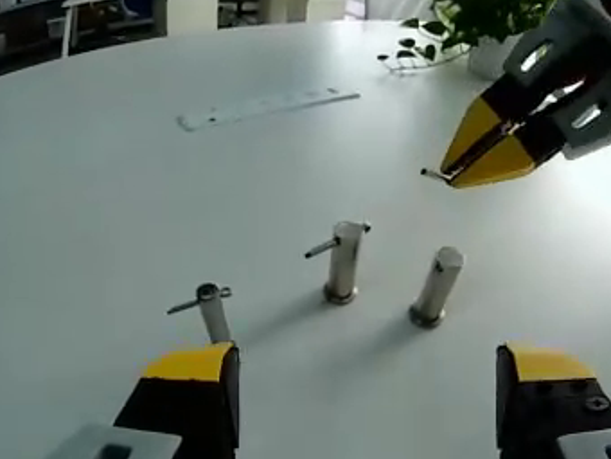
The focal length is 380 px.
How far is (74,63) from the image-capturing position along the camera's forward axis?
73.4 centimetres

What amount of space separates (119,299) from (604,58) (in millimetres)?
365

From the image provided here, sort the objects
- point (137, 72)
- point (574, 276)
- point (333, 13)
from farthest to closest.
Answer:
1. point (333, 13)
2. point (137, 72)
3. point (574, 276)

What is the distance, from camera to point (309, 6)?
287.9cm

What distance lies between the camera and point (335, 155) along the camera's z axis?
1.481 feet

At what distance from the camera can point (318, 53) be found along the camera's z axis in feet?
2.67

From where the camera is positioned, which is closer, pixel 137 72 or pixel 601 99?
pixel 601 99

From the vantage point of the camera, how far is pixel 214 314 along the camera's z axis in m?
0.21

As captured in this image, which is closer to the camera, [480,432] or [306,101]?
[480,432]

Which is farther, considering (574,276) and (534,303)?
(574,276)

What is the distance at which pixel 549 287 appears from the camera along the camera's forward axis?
0.965 ft

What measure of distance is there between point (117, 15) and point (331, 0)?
2559 millimetres

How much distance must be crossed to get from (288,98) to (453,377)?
0.49 metres

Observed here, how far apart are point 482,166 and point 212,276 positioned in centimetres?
21.6

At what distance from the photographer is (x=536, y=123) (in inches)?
6.61

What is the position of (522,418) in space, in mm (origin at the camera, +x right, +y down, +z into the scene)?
(46, 45, 68)

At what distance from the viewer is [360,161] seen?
0.45m

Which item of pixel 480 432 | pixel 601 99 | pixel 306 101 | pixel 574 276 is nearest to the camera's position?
pixel 601 99

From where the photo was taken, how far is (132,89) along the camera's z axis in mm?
599

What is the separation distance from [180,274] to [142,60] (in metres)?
0.66

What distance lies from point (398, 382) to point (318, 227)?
0.537ft

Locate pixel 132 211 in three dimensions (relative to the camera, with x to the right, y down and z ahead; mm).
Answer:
(-173, -13, 352)

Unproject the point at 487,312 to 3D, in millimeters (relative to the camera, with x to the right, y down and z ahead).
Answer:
(144, 70, 277)
